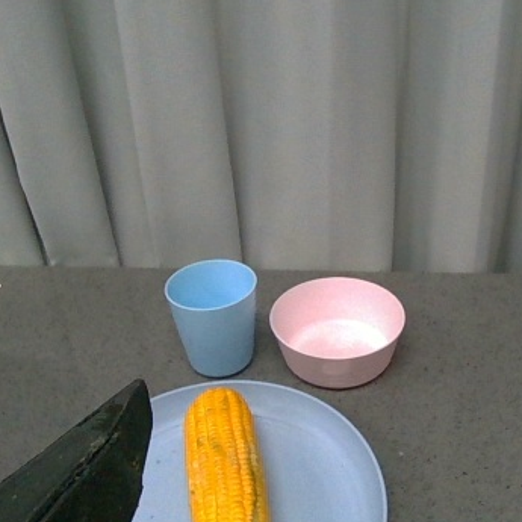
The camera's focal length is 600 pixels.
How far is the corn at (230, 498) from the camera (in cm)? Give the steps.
Actual size ≈ 4.9 cm
Edge pixels: (189, 504), (267, 494)
Apparent size = √((267 − 189)² + (504 − 494)²) = 79 px
Distance from the camera = focal length × actual size ÷ apparent size = 600 × 4.9 ÷ 79 = 37.2 cm
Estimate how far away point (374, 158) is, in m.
0.62
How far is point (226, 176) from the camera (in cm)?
63.3
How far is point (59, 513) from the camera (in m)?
0.07
